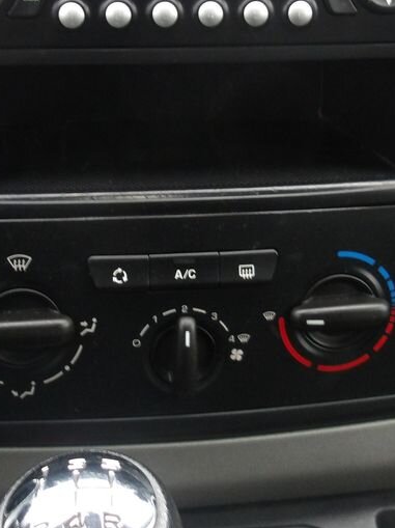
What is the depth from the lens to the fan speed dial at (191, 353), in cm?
31.1
